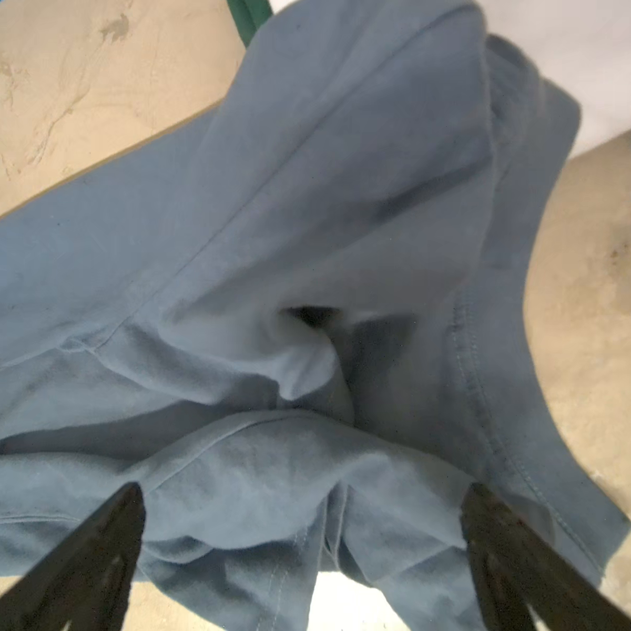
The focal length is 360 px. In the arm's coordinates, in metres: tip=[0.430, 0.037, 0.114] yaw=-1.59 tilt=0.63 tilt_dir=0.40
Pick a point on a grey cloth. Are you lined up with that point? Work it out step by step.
Grey cloth: at (328, 426)
Where the gripper would land if lowered straight down: (330, 468)
Error right in the image ≈ -0.003 m
Error up in the image ≈ 0.012 m
Image right, in the arm's axes = (cos(yaw), sin(yaw)) = (cos(-1.59), sin(-1.59)) = (-0.019, -1.000)
Image up, in the arm's axes = (-sin(yaw), cos(yaw)) = (1.000, -0.019)
Move = error right × image right + error up × image up = -0.003 × (-0.019, -1.000) + 0.012 × (1.000, -0.019) = (0.012, 0.003) m
New position = tip + move = (0.430, 0.037) + (0.012, 0.003) = (0.442, 0.040) m
Length of the move = √(0.012² + 0.003²) = 0.012 m
Lined up (within 0.02 m)? 0.012 < 0.02, so yes
